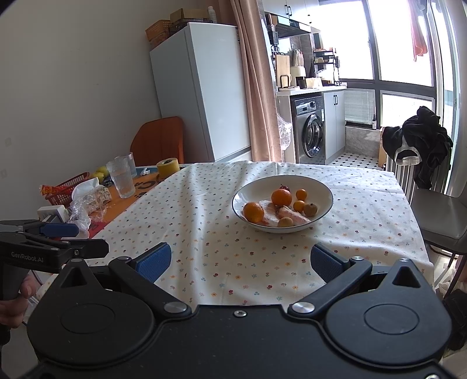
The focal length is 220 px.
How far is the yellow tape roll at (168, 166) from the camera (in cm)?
78.0
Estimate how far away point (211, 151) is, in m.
1.228
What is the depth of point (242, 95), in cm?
128.6
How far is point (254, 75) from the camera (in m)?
1.242
